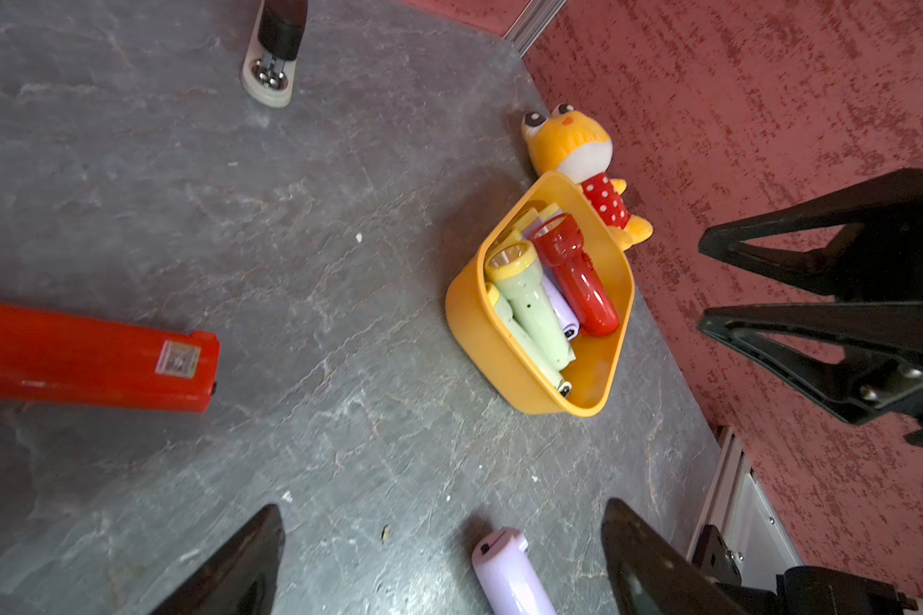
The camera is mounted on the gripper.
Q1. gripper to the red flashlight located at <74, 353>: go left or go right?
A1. Left!

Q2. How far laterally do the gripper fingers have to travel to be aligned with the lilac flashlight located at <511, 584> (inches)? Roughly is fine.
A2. 2 inches to the right, approximately.

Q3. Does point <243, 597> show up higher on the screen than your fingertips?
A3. No.

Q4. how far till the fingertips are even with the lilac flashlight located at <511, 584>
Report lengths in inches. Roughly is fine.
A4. About 3 inches.

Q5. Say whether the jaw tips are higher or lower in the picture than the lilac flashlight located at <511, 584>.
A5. The jaw tips are higher in the picture.

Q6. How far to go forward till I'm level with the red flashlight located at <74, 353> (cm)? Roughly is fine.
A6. I'd say 7 centimetres.

